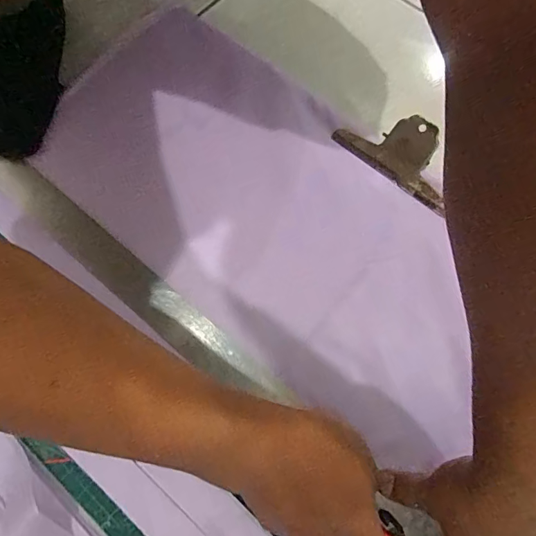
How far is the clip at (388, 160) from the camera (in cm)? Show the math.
Edge pixels: (331, 134), (444, 215)
Physical span ~ 14.0 cm
Span in pixels = sqrt((444 - 331)**2 + (215 - 134)**2) = 139 px
Focal length ~ 410 px
Distance from the camera = focal length * physical span / span in pixels = 410 * 14.0 / 139 = 41.3 cm
